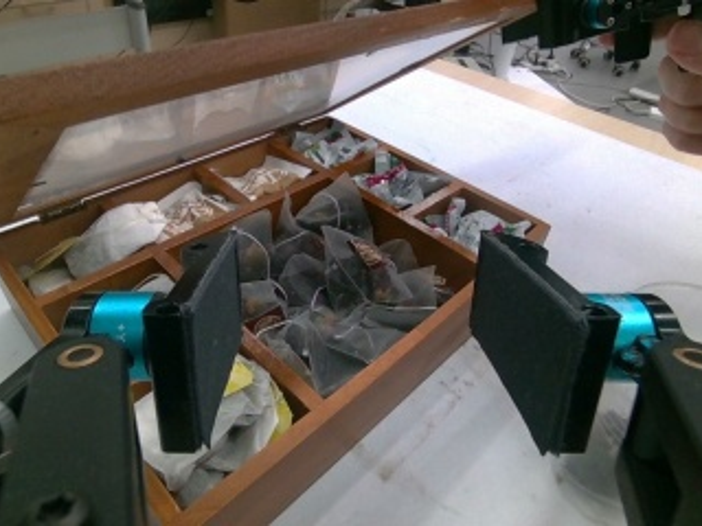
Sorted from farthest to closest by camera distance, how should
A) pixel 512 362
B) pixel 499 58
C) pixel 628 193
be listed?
pixel 499 58
pixel 628 193
pixel 512 362

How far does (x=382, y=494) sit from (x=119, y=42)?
1930 mm

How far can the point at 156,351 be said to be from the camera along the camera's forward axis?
7.1cm

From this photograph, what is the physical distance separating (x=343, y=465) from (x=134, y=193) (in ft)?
0.632

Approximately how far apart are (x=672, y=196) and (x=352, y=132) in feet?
1.008

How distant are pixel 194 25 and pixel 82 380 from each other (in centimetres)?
289.2

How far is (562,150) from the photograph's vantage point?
19.94 inches

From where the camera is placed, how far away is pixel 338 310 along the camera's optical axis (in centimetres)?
26.3

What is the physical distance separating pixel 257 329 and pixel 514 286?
0.489ft

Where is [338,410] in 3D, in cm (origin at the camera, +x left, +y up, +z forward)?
(0.5, -5.7, 18.4)

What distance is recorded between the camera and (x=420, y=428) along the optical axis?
240 mm

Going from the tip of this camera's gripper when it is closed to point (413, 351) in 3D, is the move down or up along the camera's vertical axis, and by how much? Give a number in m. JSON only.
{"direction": "down", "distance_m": 0.033}

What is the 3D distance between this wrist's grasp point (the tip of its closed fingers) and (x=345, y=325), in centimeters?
13.1

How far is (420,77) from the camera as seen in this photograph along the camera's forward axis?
0.631 meters

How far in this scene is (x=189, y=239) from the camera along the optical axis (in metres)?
0.249

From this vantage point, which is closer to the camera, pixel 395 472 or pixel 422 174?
pixel 395 472

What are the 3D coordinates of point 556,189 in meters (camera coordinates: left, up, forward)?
(-0.183, 0.066, 0.441)

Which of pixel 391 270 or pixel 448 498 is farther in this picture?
pixel 391 270

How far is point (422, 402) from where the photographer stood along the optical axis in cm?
25.2

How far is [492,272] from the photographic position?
10.2cm

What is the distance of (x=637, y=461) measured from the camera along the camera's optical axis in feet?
0.242

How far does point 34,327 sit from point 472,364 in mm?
222

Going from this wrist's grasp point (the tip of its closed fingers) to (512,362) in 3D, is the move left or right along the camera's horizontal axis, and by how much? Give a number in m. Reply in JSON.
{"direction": "right", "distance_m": 0.030}

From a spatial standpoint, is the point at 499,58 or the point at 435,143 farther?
the point at 499,58

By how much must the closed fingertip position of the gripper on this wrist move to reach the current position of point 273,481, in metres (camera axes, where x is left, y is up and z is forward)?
(0.030, -0.073, 0.060)

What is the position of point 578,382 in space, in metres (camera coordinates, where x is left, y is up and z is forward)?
(-0.036, -0.019, 0.078)

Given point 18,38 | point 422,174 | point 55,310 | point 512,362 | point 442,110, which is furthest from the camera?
point 18,38
